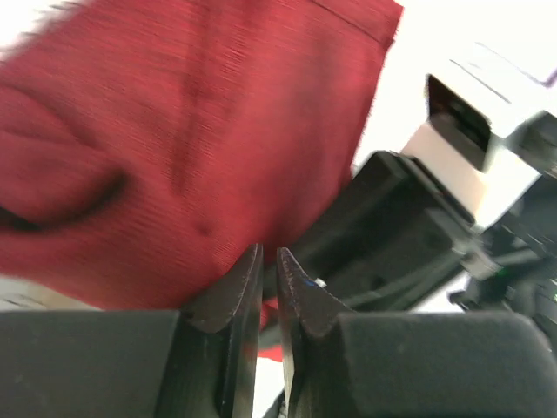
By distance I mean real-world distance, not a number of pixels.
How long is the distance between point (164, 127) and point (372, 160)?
4.25 inches

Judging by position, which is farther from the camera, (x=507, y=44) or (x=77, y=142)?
(x=507, y=44)

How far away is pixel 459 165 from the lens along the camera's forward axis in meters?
0.17

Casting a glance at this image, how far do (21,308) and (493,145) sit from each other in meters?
0.18

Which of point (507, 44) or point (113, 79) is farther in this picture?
point (507, 44)

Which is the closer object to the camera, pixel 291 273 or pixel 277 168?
pixel 291 273

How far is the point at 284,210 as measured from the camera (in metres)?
0.21

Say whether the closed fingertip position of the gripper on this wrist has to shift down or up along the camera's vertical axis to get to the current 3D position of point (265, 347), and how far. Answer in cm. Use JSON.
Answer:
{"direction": "down", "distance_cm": 5.7}

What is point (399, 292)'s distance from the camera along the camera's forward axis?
0.564 feet

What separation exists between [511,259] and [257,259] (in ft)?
0.65

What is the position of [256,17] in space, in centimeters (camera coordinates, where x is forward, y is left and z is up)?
(12.7, 0.6, 7.3)

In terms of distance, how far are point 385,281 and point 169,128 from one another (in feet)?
0.39

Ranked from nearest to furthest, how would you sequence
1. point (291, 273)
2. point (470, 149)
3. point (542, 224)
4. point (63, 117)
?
1. point (63, 117)
2. point (291, 273)
3. point (470, 149)
4. point (542, 224)

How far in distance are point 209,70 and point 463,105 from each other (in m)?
0.10

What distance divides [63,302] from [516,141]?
0.17m

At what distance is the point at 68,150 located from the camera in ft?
0.29

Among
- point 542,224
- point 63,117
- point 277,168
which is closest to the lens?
point 63,117

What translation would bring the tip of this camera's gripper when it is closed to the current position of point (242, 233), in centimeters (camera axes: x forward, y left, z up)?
(2.9, 1.4, 0.7)

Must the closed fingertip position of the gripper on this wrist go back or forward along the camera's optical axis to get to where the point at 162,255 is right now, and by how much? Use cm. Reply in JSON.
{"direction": "back", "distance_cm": 2.4}

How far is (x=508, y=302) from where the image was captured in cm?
22.5

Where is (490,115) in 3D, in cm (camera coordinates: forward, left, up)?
(12.8, -8.3, 3.7)

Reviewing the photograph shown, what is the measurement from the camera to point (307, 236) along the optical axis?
18.9cm

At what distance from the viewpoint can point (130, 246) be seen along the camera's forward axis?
113 millimetres

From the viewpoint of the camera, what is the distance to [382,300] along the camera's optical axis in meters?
0.18

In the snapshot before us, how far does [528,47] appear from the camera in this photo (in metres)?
0.46

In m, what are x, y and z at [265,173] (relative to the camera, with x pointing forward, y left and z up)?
(0.177, 0.003, 0.020)

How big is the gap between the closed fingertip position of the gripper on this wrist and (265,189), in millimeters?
45
